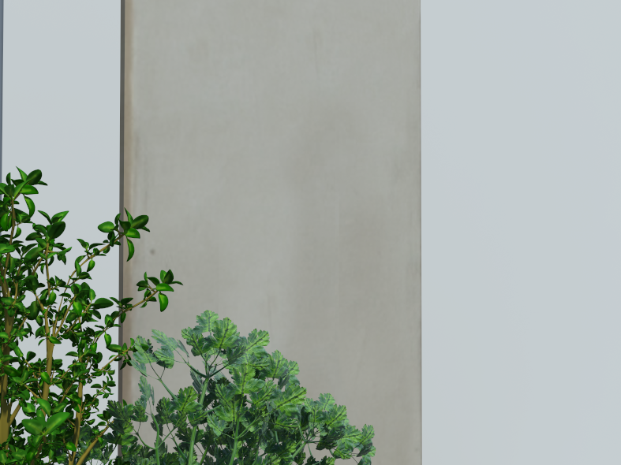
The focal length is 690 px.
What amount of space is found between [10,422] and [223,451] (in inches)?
4.4

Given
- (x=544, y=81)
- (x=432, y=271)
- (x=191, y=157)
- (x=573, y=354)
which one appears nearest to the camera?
(x=191, y=157)

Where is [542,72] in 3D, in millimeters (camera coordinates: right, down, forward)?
(621, -425, 1796)

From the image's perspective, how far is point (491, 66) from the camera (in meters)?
1.71

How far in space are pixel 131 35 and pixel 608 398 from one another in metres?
1.63

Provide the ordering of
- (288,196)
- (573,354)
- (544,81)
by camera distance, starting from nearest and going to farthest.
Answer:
1. (288,196)
2. (544,81)
3. (573,354)

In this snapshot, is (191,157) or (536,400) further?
(536,400)

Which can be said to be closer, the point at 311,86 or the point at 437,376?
the point at 311,86

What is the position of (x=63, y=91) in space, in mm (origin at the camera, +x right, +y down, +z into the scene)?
(-441, -252, 1246)

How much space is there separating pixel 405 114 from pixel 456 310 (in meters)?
0.52

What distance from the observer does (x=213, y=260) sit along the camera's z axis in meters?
1.31

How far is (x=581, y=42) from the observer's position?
73.2 inches

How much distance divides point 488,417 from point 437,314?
318 millimetres

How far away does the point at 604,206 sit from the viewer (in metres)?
1.95

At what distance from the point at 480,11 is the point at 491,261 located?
0.63 meters

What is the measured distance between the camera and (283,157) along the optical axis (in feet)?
4.46

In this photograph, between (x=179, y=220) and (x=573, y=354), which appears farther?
(x=573, y=354)

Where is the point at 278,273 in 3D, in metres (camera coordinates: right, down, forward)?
(-0.06, 0.08, 1.38)

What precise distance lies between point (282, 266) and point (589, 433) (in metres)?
1.13

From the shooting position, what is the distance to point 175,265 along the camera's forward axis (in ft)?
4.20

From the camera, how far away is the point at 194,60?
4.13 ft

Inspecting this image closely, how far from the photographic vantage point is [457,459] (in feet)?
5.74

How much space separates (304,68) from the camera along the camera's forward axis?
1.36 meters
